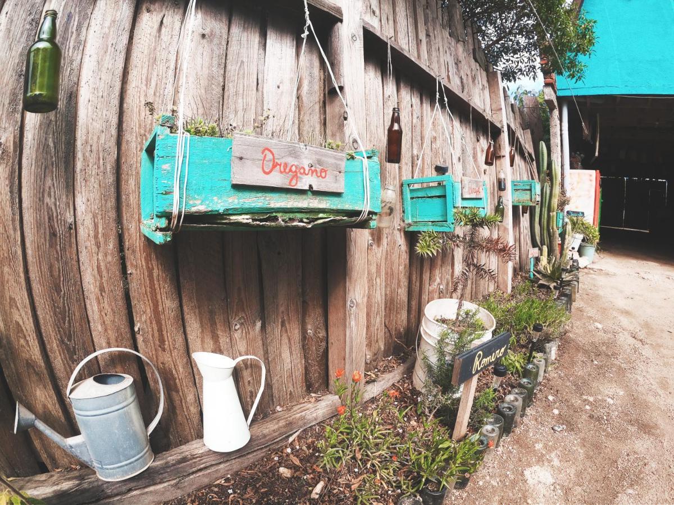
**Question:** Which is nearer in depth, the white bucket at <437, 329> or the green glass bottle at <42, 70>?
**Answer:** green glass bottle

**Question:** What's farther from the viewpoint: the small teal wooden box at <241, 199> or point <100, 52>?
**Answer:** point <100, 52>

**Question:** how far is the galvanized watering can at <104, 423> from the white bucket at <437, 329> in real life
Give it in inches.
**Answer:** 43

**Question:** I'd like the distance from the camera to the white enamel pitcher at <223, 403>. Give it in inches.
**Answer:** 43

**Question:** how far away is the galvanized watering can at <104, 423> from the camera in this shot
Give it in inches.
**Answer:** 36

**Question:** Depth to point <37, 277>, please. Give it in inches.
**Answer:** 37

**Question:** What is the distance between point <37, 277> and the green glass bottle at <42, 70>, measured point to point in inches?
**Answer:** 19

